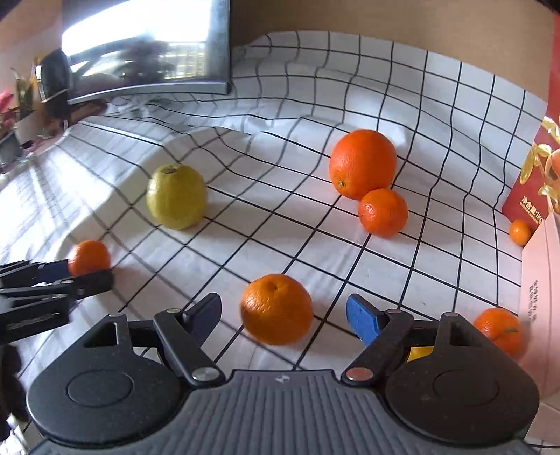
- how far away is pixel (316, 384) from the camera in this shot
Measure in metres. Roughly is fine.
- 0.05 m.
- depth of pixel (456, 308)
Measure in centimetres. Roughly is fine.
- 18 cm.
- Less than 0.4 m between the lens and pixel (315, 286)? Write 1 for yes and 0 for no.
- 1
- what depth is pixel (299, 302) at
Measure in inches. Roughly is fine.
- 6 in.
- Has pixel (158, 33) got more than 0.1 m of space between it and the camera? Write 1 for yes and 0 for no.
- 1
